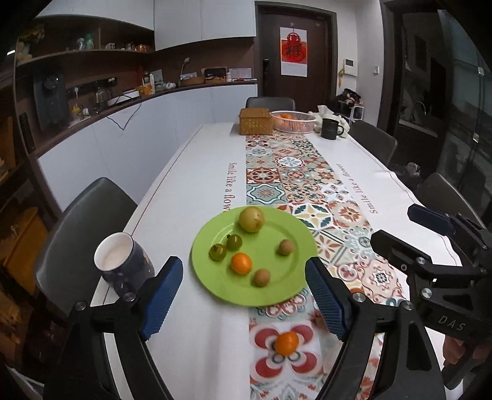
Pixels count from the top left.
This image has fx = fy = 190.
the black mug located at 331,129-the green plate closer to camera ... The green plate
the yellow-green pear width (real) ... 1.9 inches
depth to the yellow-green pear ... 13.6 inches
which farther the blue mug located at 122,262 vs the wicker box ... The wicker box
